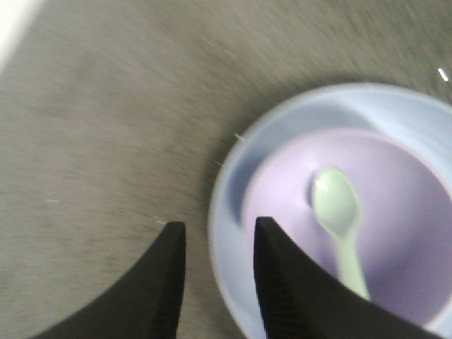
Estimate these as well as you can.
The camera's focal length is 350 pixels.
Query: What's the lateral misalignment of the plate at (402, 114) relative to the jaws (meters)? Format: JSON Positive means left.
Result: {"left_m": -0.138}
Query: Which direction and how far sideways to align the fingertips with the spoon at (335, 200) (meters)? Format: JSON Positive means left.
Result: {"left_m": -0.093}
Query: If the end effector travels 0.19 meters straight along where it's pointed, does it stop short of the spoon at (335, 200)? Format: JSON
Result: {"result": false}
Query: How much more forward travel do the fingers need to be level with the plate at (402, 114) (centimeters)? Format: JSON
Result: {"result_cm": 15.1}
